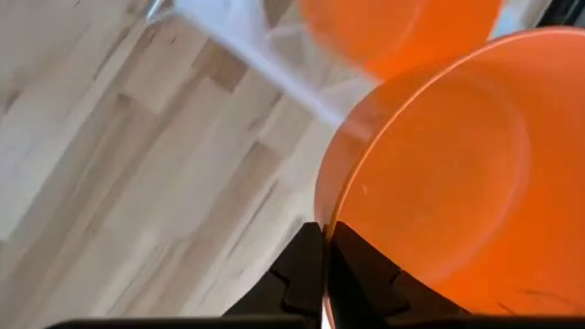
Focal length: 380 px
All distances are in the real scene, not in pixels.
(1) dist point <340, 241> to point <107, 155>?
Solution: That's roughly 27.3 cm.
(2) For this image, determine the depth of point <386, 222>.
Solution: About 14.6 cm.
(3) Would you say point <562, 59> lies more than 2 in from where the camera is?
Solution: Yes.
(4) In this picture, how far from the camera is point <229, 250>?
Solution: It's 38.4 cm away.
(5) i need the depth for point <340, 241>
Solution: About 8.8 cm from the camera.
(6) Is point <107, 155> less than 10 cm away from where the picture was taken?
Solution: No.
